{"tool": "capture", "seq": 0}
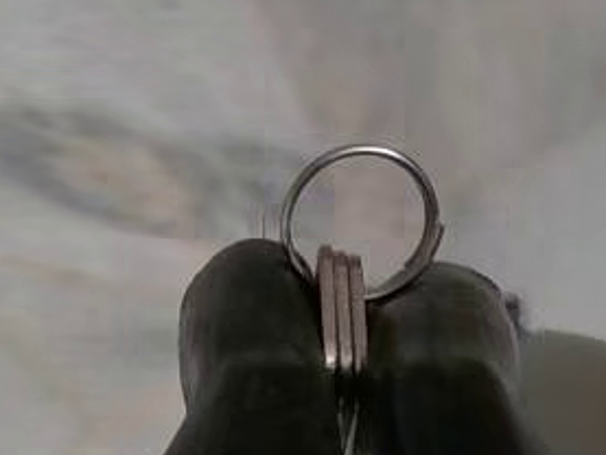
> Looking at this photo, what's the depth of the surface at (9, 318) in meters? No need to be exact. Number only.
0.64
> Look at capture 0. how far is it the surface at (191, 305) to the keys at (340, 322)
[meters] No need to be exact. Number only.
0.02
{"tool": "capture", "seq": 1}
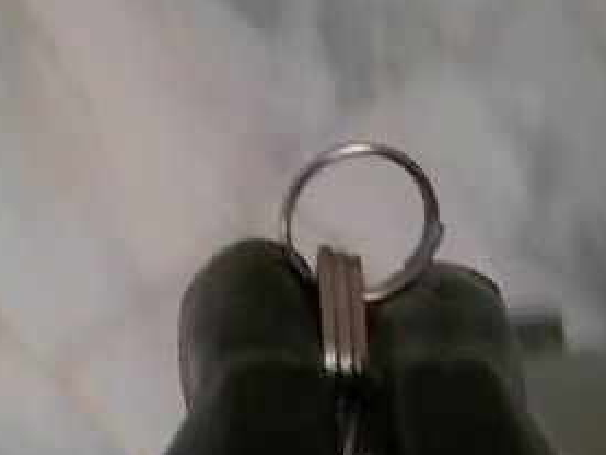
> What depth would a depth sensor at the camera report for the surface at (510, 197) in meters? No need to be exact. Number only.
0.63
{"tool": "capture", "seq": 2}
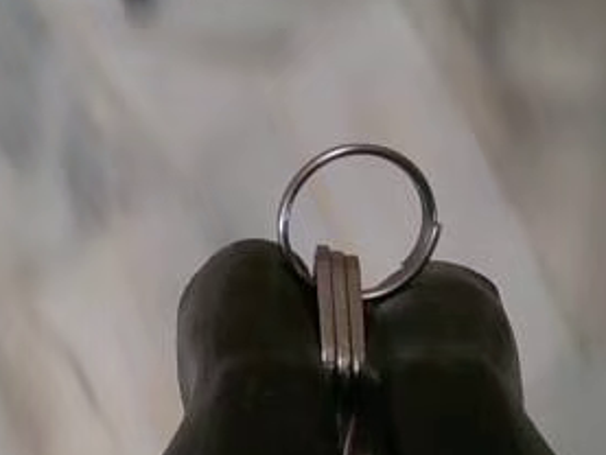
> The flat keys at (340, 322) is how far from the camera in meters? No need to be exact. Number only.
0.08
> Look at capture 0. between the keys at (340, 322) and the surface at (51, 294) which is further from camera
surface at (51, 294)
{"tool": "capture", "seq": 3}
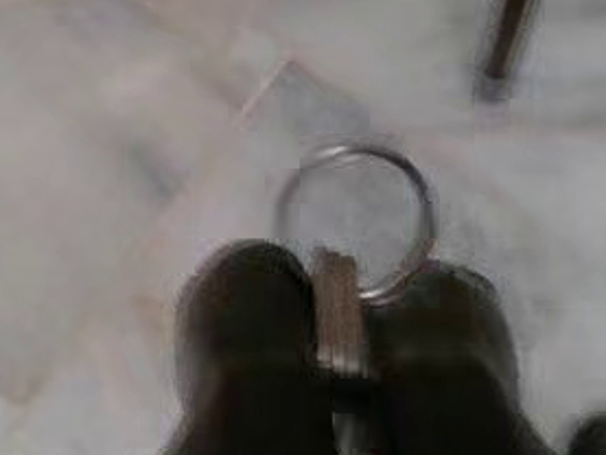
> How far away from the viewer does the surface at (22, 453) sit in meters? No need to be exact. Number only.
0.67
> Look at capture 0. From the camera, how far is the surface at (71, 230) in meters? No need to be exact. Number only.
0.64
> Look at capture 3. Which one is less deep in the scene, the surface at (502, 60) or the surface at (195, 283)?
surface at (195, 283)
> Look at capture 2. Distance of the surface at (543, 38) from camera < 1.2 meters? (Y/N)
Y.
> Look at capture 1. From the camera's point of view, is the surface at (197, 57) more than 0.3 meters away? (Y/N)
Y.
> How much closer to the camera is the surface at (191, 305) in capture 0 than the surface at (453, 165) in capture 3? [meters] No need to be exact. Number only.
0.56
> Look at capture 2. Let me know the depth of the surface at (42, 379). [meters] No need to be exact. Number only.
0.67
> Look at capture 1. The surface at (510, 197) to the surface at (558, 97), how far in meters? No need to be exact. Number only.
0.08
